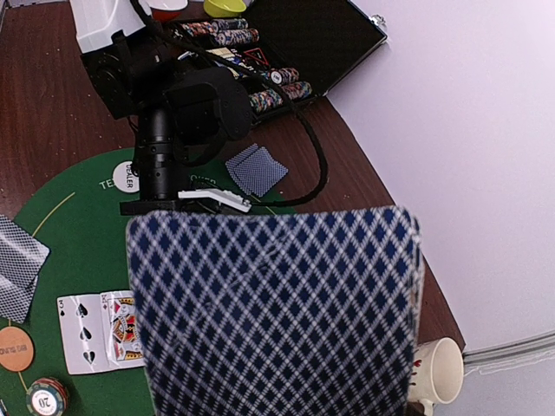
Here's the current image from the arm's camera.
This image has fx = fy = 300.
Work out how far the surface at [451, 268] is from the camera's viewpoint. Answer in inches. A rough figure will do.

I'd estimate 23in.

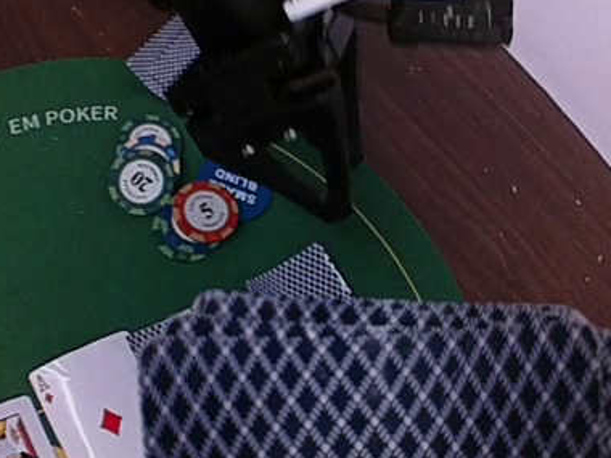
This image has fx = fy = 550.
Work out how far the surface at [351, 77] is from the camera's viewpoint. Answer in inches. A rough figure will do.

I'd estimate 11in.

